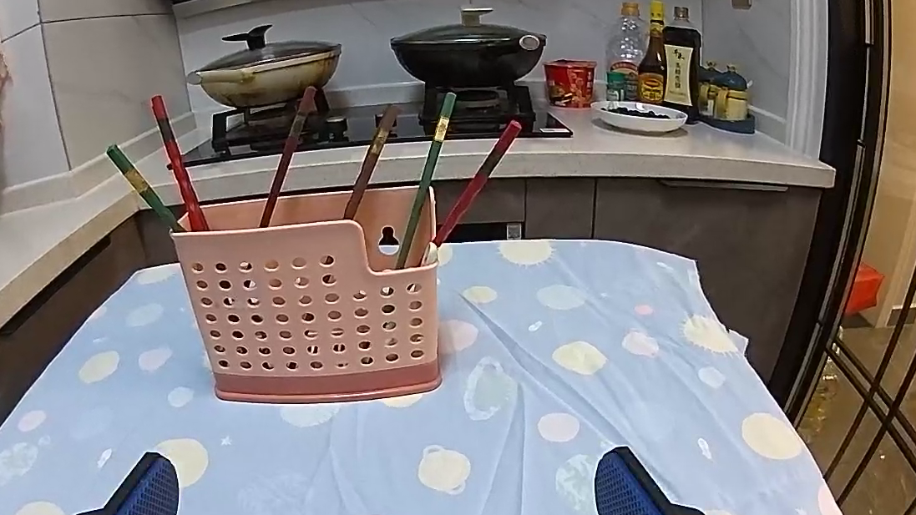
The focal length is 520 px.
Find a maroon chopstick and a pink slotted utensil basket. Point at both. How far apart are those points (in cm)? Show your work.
Maroon chopstick: pixel (307, 101), depth ~ 34.1 cm
Pink slotted utensil basket: pixel (302, 308), depth ~ 35.5 cm
Offset in the image plane ~ 14.6 cm
Depth offset = 35.5 - 34.1 = 1.4 cm
Distance = sqrt(offset in the image plane**2 + depth offset**2) = sqrt(14.6**2 + 1.4**2) = 14.7 cm
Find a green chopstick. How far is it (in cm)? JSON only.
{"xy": [447, 108], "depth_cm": 35.5}
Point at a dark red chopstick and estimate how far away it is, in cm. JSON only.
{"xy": [516, 128], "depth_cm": 28.8}
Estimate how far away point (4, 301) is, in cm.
51.5
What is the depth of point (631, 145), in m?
0.774
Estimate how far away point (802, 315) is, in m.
0.864
